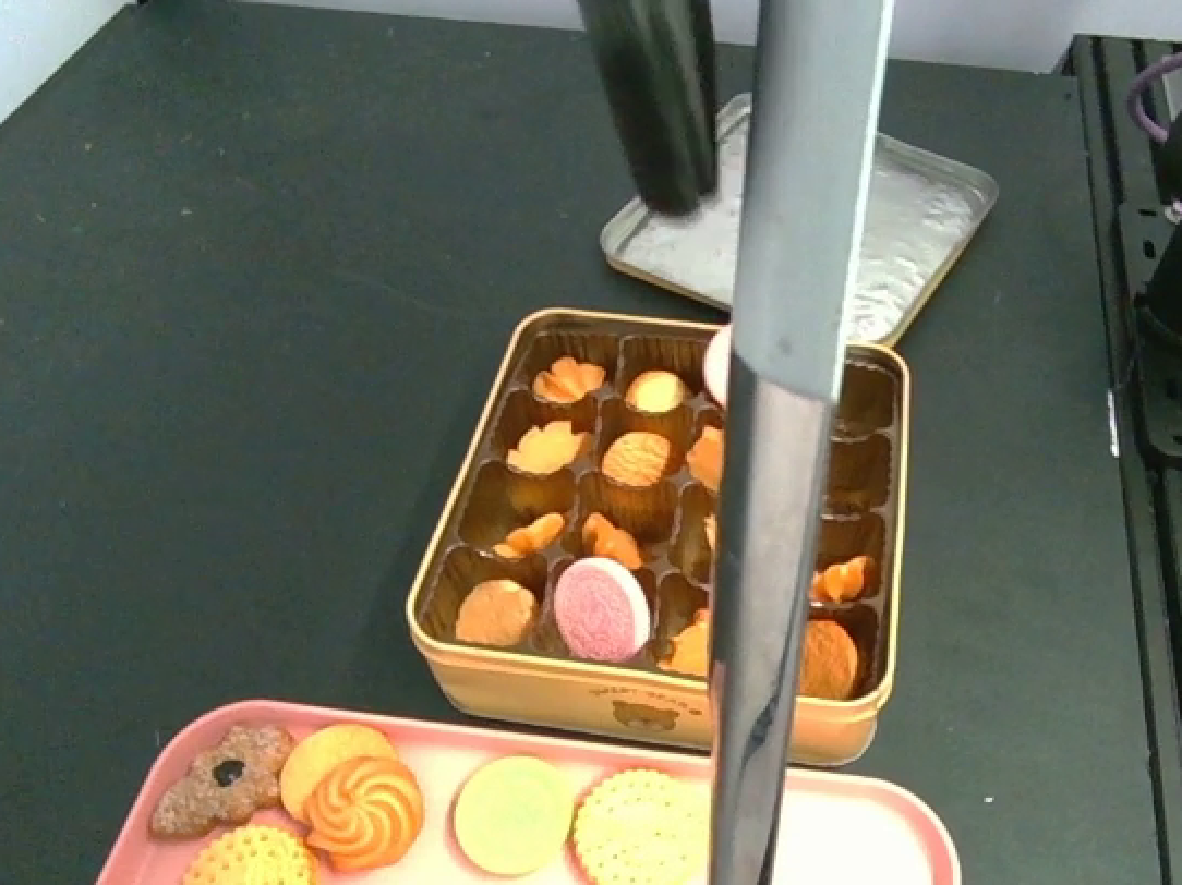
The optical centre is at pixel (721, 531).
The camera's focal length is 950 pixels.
In the camera's frame, with x forward, y right, z up, what is the (x, y, z) position of the orange cookie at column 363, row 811 in centimetres?
=> (34.3, -13.0, -10.2)
